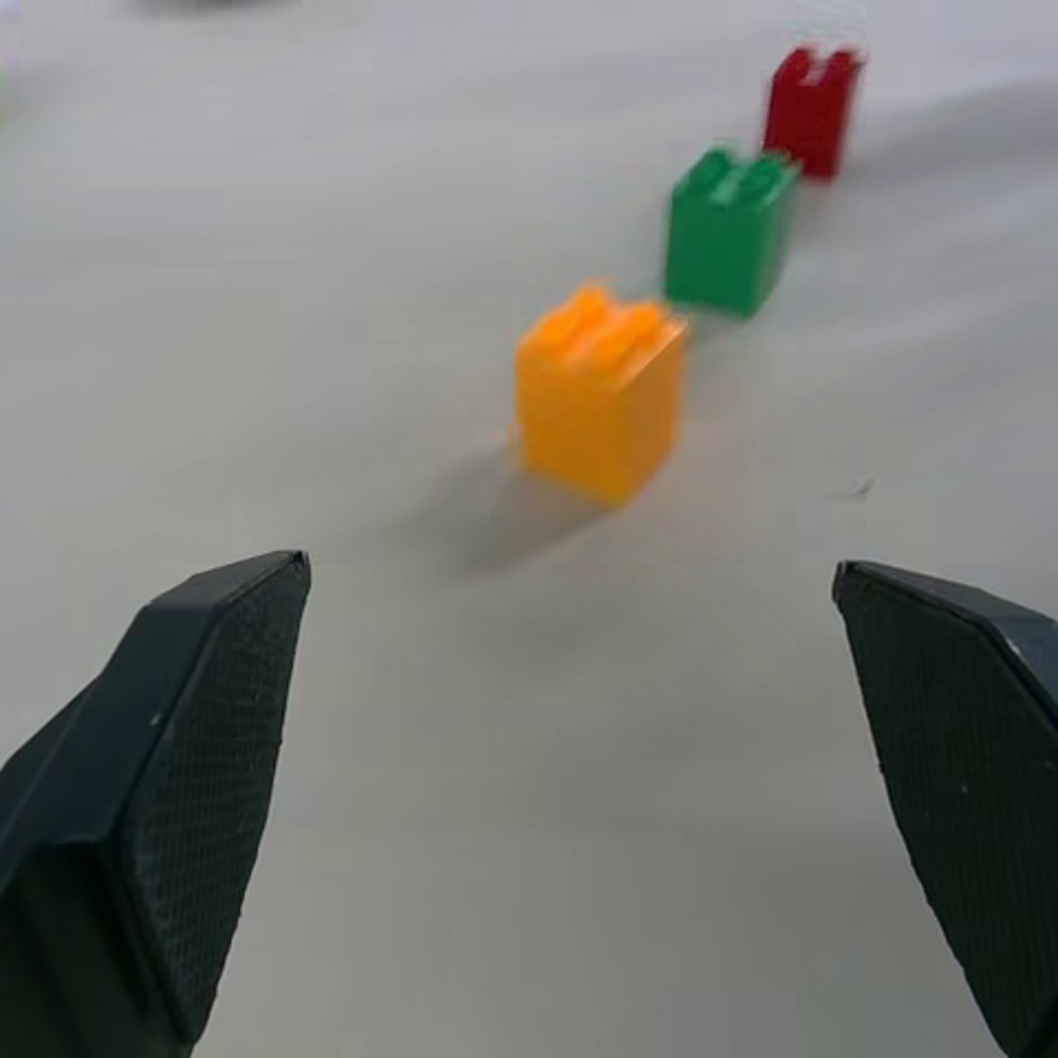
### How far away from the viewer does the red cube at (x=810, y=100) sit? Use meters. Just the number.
0.325

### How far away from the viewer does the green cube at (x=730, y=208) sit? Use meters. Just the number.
0.261

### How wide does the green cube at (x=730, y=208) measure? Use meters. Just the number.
0.039

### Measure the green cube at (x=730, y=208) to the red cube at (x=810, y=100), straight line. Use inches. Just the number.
4.0

